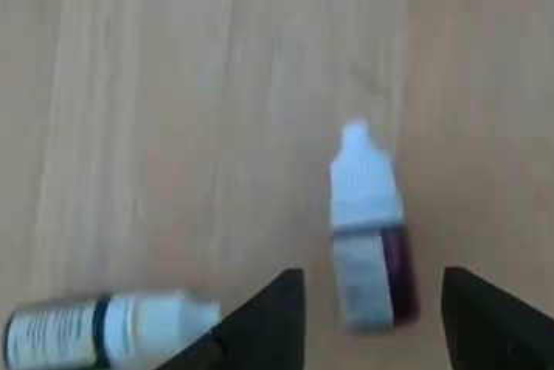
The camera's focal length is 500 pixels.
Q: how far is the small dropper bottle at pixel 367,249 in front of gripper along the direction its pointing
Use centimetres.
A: 0.7 cm
